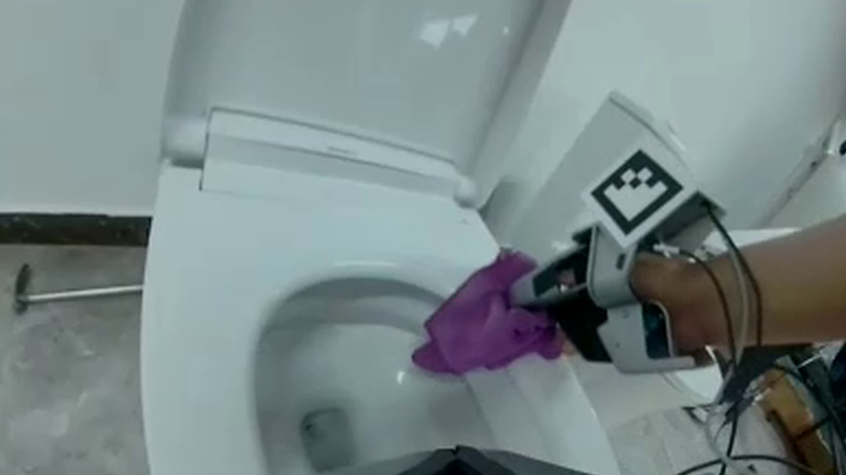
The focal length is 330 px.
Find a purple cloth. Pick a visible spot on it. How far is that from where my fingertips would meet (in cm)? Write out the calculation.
Where the fingertips would meet: at (470, 436), depth ≈ 11.0 cm
Purple cloth: at (474, 329), depth ≈ 32.3 cm
Forward = object depth − fingertip depth = 32.3 − 11.0 = 21.3 cm
Right of the fingertips ≈ 1.8 cm
Down from the fingertips ≈ -0.8 cm
Distance = √(forward² + right² + down²) = √(21.3² + 1.8² + (-0.8)²) = 21.4 cm
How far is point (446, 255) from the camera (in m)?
0.389
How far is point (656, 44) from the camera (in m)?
0.792
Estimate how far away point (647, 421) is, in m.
1.120
